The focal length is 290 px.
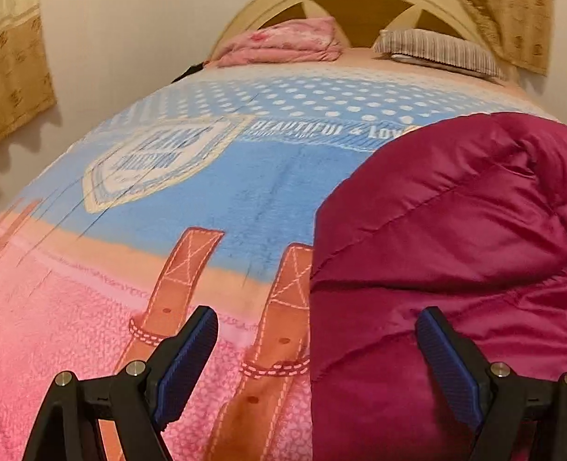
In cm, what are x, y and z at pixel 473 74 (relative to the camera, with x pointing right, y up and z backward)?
(83.4, 71.6, -93.9)

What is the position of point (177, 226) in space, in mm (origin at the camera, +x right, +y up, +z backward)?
(-124, 5, -317)

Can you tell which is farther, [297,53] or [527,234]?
[297,53]

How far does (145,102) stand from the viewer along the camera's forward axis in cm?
83.2

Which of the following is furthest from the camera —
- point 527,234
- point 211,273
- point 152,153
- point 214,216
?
point 152,153

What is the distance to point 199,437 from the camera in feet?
0.50

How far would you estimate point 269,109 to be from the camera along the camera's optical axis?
0.58 m

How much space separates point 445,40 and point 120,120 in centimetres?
137.0

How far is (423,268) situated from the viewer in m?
0.11

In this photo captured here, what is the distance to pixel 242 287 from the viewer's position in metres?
0.25

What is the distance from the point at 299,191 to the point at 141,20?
203.9 centimetres

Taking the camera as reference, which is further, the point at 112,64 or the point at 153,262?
the point at 112,64

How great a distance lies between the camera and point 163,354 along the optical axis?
7.9 centimetres

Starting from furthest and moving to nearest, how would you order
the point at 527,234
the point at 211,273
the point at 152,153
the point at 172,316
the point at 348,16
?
the point at 348,16 → the point at 152,153 → the point at 211,273 → the point at 172,316 → the point at 527,234

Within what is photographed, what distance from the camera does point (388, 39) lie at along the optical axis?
103.5 cm

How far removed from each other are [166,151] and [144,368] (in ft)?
1.57

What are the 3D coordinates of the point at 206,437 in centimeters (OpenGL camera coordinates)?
(-5.7, -13.9, -15.2)

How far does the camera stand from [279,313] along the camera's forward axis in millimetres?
226

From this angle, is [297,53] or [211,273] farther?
[297,53]

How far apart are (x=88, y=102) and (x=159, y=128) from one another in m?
1.25

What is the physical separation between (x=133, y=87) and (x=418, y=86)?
177.7 cm

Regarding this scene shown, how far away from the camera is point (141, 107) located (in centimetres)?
79.5
